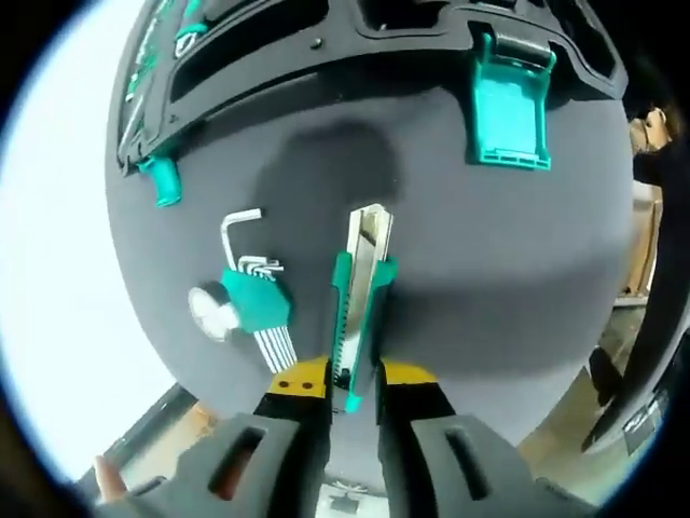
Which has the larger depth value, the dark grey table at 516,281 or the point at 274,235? the point at 274,235
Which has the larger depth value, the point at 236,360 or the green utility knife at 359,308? the point at 236,360
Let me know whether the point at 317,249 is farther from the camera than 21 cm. no
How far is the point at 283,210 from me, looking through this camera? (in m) 0.124 m
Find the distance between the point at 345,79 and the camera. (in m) 0.089 m
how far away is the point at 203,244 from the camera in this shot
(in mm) 156 mm
